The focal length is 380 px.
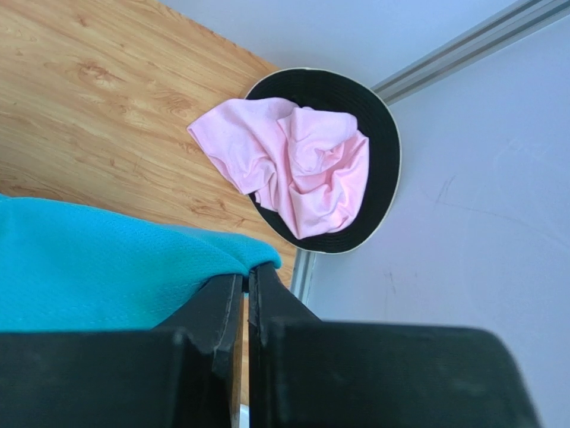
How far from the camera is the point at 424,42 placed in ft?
1.816

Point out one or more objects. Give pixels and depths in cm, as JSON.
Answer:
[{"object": "black round tray", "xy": [378, 170], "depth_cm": 59.4}, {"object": "crumpled pink t-shirt", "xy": [298, 170], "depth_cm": 54.5}]

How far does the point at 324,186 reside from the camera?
1.913ft

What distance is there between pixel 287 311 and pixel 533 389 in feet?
1.229

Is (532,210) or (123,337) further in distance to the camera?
(532,210)

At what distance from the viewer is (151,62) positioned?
0.525 metres

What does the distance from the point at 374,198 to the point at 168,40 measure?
386 millimetres

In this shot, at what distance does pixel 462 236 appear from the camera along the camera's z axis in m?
0.471

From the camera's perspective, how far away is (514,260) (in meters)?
0.415

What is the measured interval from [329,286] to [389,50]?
369 mm

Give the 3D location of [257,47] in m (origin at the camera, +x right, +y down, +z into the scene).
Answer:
(-0.045, -0.268, 0.611)

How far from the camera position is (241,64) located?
610 mm

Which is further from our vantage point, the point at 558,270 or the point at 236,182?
the point at 236,182

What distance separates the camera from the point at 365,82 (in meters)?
0.656

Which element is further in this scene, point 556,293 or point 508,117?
point 508,117

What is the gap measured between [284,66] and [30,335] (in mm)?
668

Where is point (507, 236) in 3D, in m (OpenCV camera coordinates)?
(0.233, 0.024, 0.428)

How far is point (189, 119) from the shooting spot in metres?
0.546
